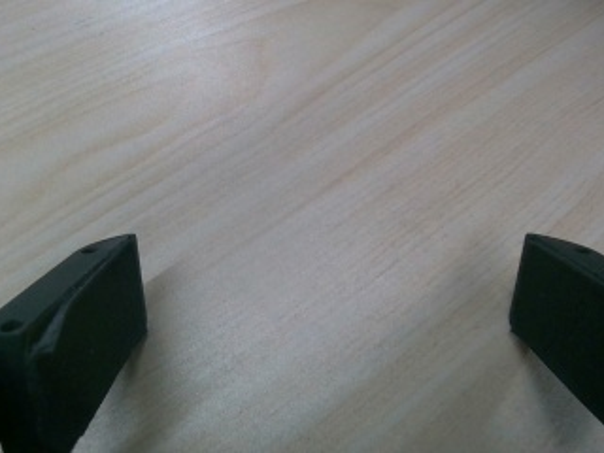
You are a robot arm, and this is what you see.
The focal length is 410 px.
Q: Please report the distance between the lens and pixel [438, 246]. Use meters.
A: Approx. 0.141 m
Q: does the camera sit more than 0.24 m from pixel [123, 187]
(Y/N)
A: N
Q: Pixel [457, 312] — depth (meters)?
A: Approx. 0.132 m
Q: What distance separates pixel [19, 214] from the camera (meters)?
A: Approx. 0.137 m
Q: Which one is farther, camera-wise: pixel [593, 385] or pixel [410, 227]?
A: Pixel [410, 227]
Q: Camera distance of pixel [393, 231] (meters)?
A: Approx. 0.142 m
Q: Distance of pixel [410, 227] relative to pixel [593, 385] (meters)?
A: Approx. 0.072 m
